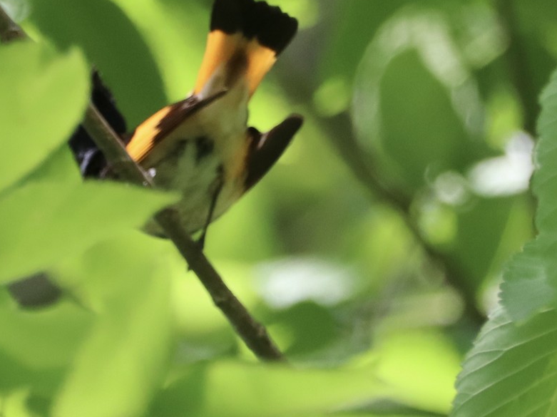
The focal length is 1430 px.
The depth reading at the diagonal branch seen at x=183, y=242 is 48.1 centimetres.
